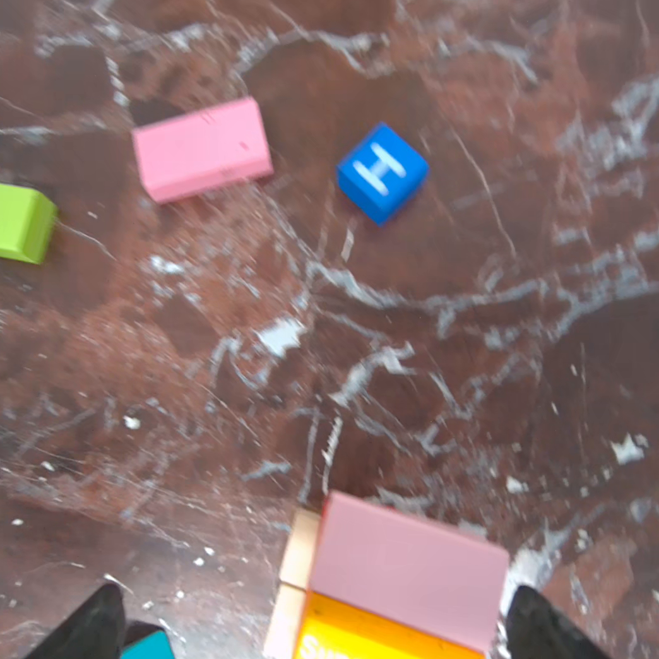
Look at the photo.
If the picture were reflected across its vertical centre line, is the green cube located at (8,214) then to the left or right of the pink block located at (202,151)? right
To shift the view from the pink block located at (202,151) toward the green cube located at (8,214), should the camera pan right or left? left
